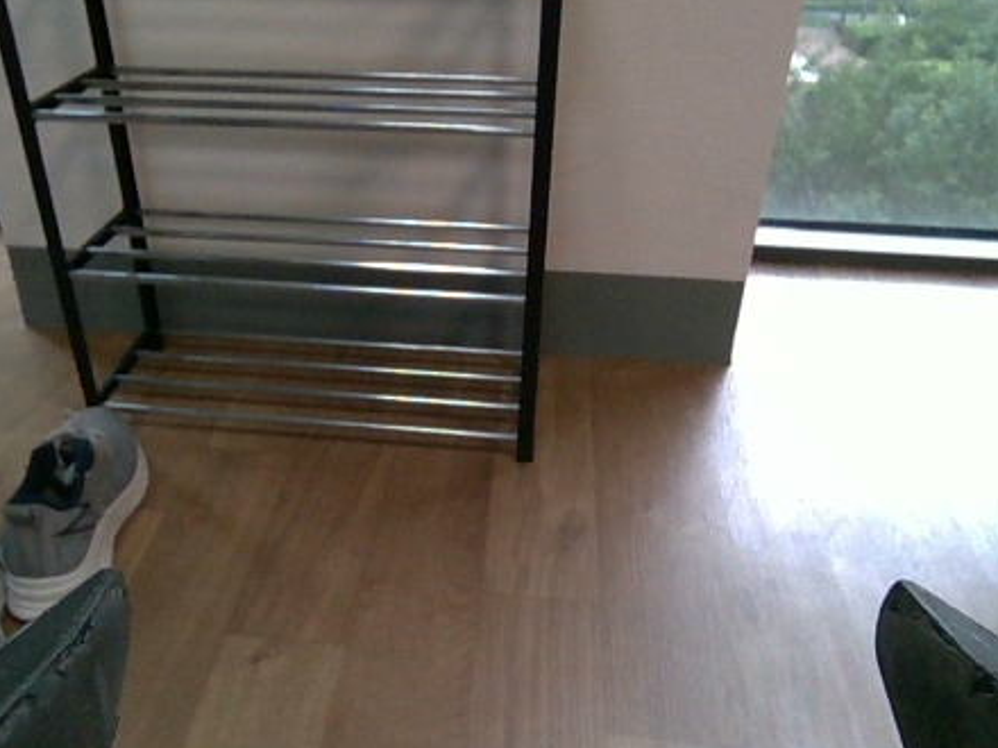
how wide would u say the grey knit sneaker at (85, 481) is I'd say 0.093m.
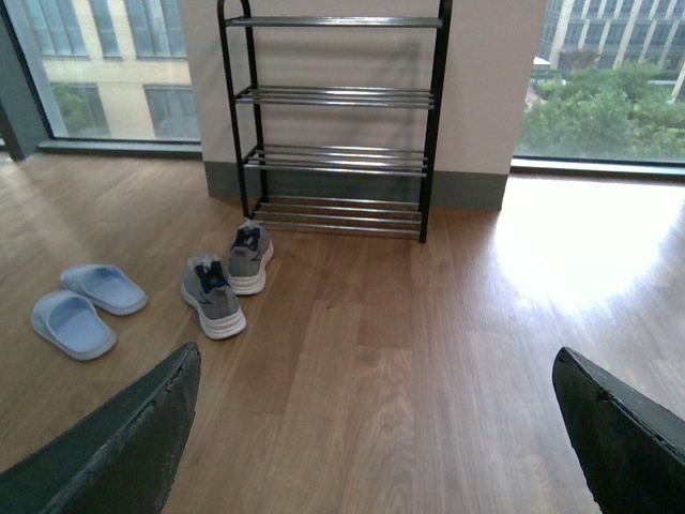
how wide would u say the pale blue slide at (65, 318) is I'd say 0.104m.
